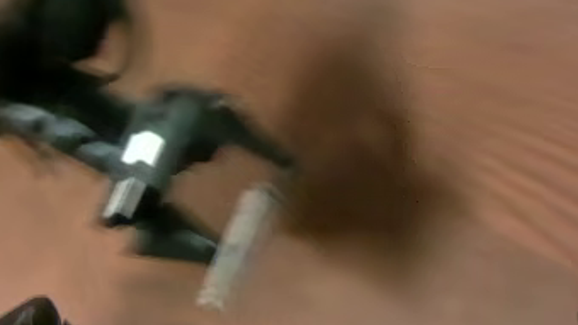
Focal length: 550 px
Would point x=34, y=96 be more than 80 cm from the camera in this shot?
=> No.
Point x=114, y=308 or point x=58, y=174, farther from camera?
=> Point x=58, y=174.
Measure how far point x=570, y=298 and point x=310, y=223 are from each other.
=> Approximately 21.0 cm.
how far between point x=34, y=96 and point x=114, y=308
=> Approximately 28.6 cm.
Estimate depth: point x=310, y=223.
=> Approximately 46.6 cm.
